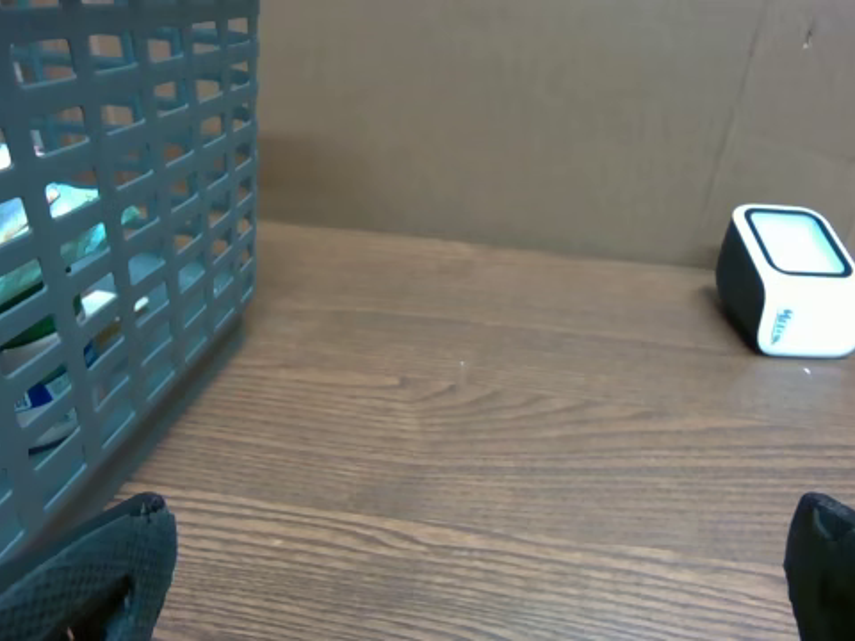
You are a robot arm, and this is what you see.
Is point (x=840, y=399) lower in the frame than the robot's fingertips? No.
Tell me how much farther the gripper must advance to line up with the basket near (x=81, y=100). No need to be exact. Roughly 6 inches ahead of the tips.
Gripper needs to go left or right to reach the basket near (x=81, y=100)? My answer: left.
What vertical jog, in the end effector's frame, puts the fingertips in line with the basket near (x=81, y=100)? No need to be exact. Shift 2 inches up to line up.
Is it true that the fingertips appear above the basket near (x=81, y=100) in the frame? No.
